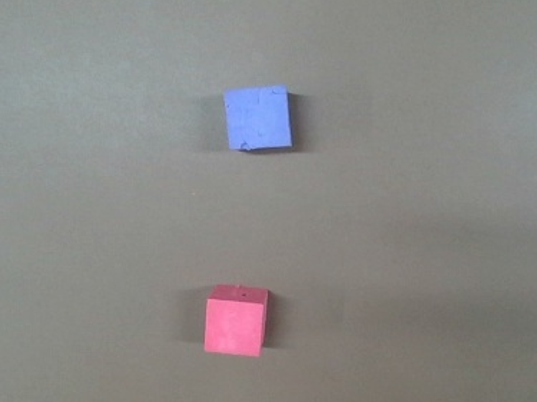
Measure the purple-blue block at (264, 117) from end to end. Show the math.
Physical span ≈ 6.1 cm
Opposite edges: (226, 121), (288, 115)
Apparent span = √((288 − 226)² + (121 − 115)²) = 62 px
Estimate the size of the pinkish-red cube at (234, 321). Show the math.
Physical span ≈ 7.6 cm
Opposite edges: (231, 354), (239, 286)
Apparent span = √((239 − 231)² + (354 − 286)²) = 68 px
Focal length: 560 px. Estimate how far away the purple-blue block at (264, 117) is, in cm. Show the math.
Distance = focal length × physical span / apparent span = 560 × 6.1 / 62 = 55.1 cm
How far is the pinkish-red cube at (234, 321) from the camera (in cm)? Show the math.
Distance = focal length × physical span / apparent span = 560 × 7.6 / 68 = 62.6 cm
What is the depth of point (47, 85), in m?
0.602
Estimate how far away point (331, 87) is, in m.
0.599
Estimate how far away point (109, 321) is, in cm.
64.9
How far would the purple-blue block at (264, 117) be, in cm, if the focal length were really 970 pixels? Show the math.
Distance = focal length × physical span / apparent span = 970 × 6.1 / 62 = 95.4 cm
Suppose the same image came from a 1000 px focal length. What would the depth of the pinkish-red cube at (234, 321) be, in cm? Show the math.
Distance = focal length × physical span / apparent span = 1000 × 7.6 / 68 = 111.8 cm
